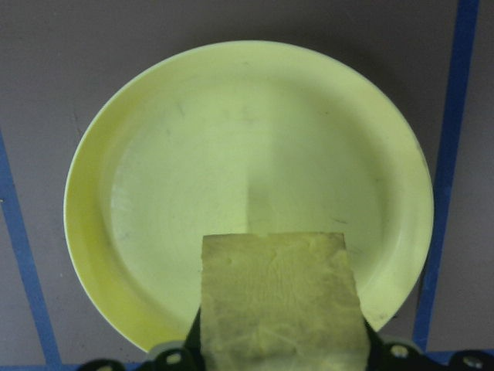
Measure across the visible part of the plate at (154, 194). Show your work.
True size ≈ 18.1 cm
Edge pixels: (64, 208), (428, 174)
Apparent size = √((428 - 64)² + (208 - 174)²) = 366 px
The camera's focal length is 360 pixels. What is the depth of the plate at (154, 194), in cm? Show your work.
Depth = focal length × true size / apparent size = 360 × 18.1 / 366 = 17.8 cm
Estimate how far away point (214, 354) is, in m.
0.114
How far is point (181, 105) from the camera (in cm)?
17.5
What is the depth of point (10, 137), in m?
0.184
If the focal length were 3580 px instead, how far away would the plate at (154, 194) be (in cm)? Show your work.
Depth = focal length × true size / apparent size = 3580 × 18.1 / 366 = 177.0 cm
